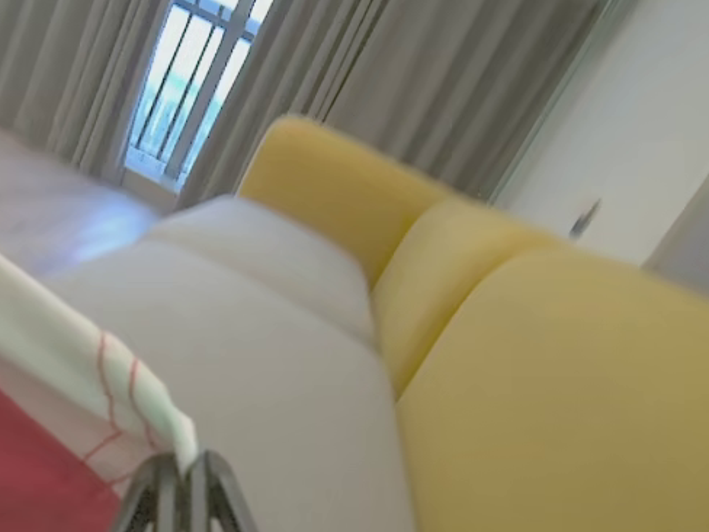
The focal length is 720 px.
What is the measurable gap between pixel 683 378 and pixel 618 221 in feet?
4.309

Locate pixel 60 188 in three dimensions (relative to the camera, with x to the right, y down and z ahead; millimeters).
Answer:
(-1194, -342, 2890)

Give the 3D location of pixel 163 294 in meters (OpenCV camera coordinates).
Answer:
(-0.262, 0.034, 0.989)

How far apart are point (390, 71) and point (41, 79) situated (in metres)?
1.604

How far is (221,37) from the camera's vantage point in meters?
3.587

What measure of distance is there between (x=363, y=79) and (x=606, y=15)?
3.107 ft

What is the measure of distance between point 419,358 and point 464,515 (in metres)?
0.703

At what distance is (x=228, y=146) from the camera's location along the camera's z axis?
11.390ft

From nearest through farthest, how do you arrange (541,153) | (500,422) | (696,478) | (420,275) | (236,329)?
(696,478) → (500,422) → (236,329) → (420,275) → (541,153)

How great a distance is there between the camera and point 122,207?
3145 millimetres

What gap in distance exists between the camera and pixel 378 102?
345.1cm

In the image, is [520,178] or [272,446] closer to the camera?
[272,446]

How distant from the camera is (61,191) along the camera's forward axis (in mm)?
2845

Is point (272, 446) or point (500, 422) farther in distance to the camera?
point (500, 422)

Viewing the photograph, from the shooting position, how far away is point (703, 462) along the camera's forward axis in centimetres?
53.2

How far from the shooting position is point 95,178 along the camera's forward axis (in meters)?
3.395

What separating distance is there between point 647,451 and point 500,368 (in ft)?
1.384

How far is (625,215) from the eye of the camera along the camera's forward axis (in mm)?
1874

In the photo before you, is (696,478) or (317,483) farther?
(317,483)

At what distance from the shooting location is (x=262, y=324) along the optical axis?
43.07 inches

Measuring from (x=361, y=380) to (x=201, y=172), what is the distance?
2549 millimetres

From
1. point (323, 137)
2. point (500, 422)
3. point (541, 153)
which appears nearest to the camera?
point (500, 422)

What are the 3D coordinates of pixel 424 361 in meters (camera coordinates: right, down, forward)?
(0.131, 0.181, 1.419)
